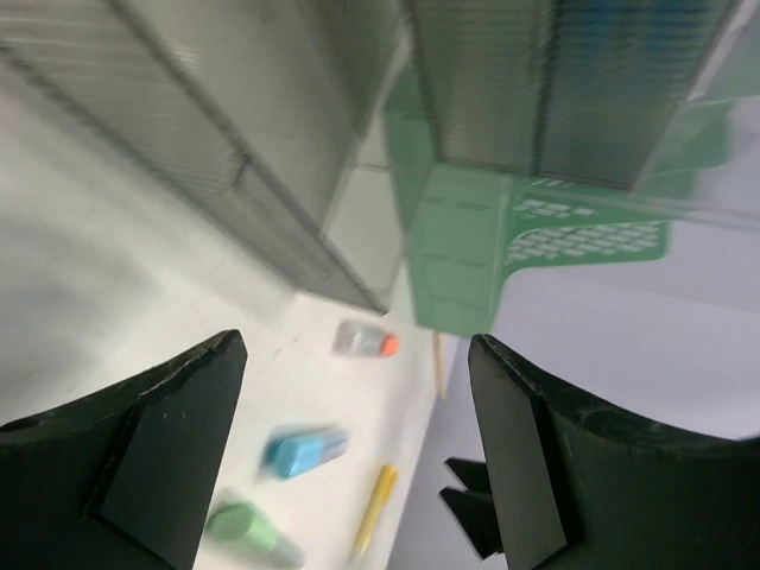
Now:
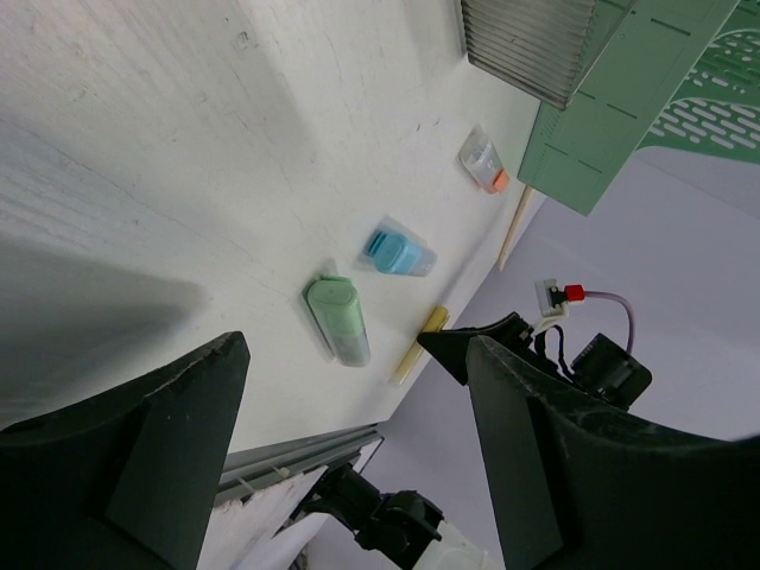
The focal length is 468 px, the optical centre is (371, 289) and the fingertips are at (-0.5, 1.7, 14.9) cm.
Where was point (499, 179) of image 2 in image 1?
[387, 346]
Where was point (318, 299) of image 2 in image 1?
[220, 534]
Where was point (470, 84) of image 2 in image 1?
[317, 302]
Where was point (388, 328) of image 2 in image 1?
[328, 509]
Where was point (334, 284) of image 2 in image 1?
[233, 512]
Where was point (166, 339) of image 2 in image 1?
out of view
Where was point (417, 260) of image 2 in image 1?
[320, 451]
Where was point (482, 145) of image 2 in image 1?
[353, 332]
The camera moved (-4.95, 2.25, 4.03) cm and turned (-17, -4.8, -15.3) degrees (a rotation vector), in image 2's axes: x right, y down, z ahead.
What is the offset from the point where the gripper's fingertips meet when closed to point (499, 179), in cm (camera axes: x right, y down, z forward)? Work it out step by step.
In image 1: (387, 346)
Lens distortion: small
Corrected for the turn = (387, 346) rotated by (17, 4.8, 15.3) degrees = (429, 215)
Disparity in x = 429 - 499 = -70 px
Pixels from centre = 429 - 371 = 58 px
Depth = (focal length * move right - pixels from centre * move ahead) / disparity = (468 * (-4.95) - 58 * 4.03) / (-70) = (-2316.6 - 233.74) / (-70) = -2550.34 / (-70) = 36.4 cm
Right of the camera = (x - centre x) * depth / focal length = (499 - 371) * 36.4 / 468 = 10.0 cm
Down from the camera = (y - centre y) * depth / focal length = (179 - 289) * 36.4 / 468 = -8.6 cm
From the fingertips = (right, down, depth) - fingertips = (10.0, -8.6, 36.4) - (-0.5, 1.7, 14.9) = (10.5, -10.3, 21.5) cm
Between the fingers? no
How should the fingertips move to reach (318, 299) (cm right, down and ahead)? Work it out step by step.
In image 1: (220, 534)
Lens distortion: small
Corrected for the turn = (220, 534) rotated by (17, 4.8, 15.3) degrees = (238, 338)
Disparity in x = 238 - 318 = -80 px
Pixels from centre = 238 - 371 = -133 px
Depth = (focal length * move right - pixels from centre * move ahead) / disparity = (468 * (-4.95) - (-133) * 4.03) / (-80) = (-2316.6 - (-535.99)) / (-80) = -1780.61 / (-80) = 22.3 cm
Right of the camera = (x - centre x) * depth / focal length = (318 - 371) * 22.3 / 468 = -2.5 cm
Down from the camera = (y - centre y) * depth / focal length = (299 - 289) * 22.3 / 468 = 0.5 cm
From the fingertips = (right, down, depth) - fingertips = (-2.5, 0.5, 22.3) - (-0.5, 1.7, 14.9) = (-2.0, -1.2, 7.4) cm
Between the fingers? no
